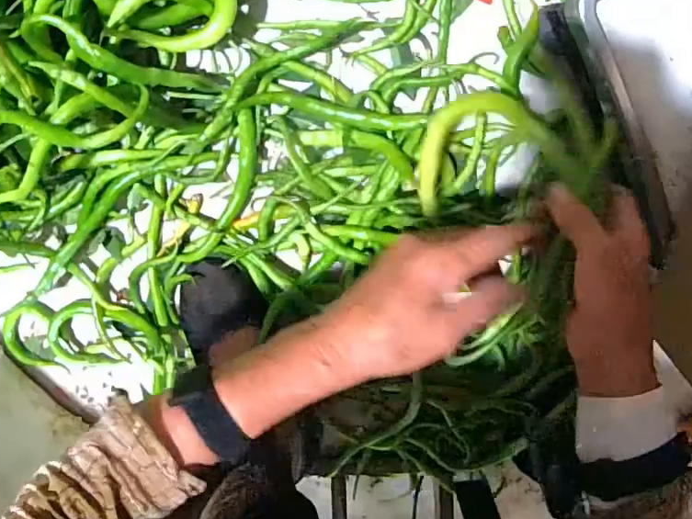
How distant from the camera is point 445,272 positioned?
319mm

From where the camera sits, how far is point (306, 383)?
1.018ft

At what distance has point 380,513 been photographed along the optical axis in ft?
2.135

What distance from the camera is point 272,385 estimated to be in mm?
310

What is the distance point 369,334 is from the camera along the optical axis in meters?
0.313

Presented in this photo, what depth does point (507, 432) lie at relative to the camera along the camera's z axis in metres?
0.551

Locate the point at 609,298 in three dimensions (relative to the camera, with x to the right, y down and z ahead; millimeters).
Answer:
(153, 22, 303)

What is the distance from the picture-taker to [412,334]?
1.024 feet

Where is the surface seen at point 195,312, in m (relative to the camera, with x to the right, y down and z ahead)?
(-0.144, 0.050, 0.529)

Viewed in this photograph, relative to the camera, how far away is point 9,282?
0.533 metres

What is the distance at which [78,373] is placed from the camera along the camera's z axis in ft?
1.851

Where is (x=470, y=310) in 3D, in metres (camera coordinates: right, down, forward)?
(0.071, 0.029, 0.317)
